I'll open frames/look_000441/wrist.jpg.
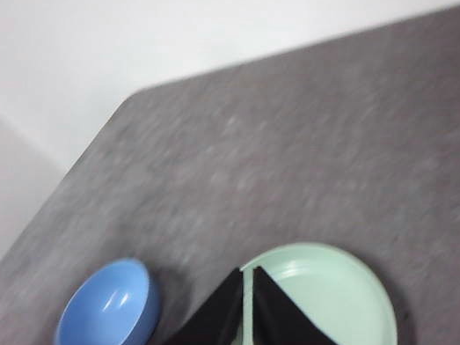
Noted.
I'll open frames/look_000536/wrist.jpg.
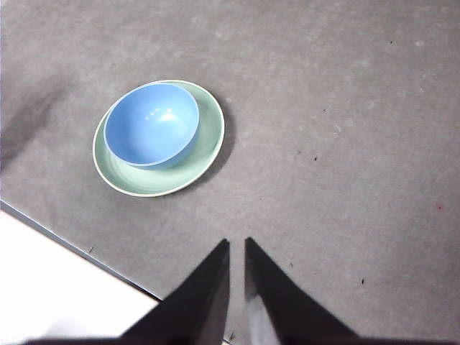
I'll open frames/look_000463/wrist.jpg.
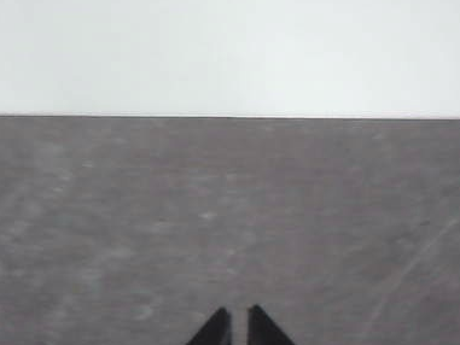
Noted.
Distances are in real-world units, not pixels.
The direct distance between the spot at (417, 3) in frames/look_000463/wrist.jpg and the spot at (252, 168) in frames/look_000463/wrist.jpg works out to 288 mm.
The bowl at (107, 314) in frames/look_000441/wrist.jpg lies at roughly 518 mm from the camera.
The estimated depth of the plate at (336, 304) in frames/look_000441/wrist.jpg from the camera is 379 mm.
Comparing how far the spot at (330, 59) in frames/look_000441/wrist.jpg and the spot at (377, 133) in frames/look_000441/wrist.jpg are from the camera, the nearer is the spot at (377, 133) in frames/look_000441/wrist.jpg.
